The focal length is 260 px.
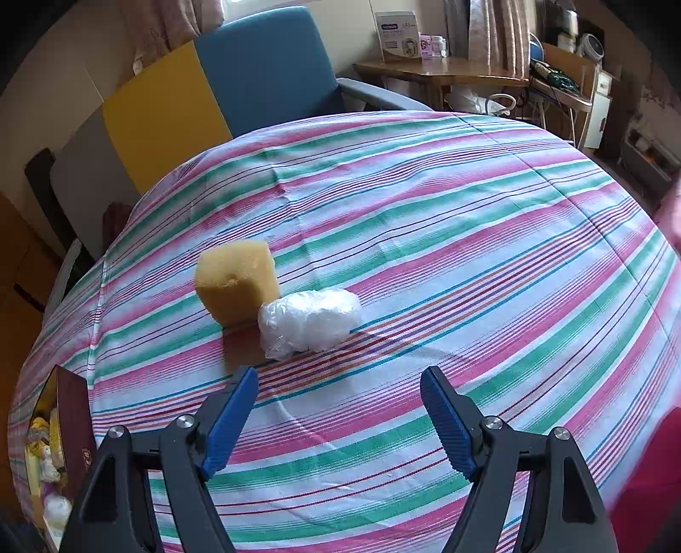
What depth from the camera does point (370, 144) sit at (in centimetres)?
32.8

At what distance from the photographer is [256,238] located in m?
0.27

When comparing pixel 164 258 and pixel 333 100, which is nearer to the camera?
pixel 164 258

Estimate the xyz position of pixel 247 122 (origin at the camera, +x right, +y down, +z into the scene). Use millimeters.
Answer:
(-280, -540, 639)

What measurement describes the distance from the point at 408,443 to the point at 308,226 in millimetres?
216

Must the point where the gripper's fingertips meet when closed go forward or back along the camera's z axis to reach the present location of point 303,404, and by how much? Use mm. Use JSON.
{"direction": "forward", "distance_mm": 42}

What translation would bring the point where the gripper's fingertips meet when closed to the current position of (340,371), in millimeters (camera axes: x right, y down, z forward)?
(0, 15, 50)

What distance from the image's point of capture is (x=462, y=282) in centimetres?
19.6

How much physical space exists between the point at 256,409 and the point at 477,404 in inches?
6.13

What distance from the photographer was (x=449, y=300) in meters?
0.19

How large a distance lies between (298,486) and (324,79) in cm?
94.1

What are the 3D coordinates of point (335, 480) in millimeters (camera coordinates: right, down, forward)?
(-2, 117, 138)

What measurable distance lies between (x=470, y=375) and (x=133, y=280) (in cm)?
41.4

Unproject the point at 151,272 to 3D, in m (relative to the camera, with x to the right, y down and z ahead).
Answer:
(-0.254, -0.034, 0.288)

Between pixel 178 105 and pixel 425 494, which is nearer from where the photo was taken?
pixel 425 494

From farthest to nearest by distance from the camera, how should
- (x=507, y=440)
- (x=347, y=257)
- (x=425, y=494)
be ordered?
(x=347, y=257), (x=425, y=494), (x=507, y=440)

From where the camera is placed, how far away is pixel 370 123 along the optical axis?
0.34 m

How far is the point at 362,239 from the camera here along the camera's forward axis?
9.46 inches

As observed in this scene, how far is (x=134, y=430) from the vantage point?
0.17 metres

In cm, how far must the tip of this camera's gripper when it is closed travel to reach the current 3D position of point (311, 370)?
6.1

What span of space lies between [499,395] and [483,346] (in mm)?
38

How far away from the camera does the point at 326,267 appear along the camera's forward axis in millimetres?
231

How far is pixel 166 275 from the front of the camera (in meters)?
0.28

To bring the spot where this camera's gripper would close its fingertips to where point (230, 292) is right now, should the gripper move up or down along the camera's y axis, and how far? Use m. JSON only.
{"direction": "up", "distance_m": 0.040}

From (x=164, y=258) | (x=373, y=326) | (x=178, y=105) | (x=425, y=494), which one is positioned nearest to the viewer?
(x=425, y=494)

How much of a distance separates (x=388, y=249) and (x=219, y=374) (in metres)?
0.18

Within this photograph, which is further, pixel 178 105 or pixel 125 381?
pixel 178 105
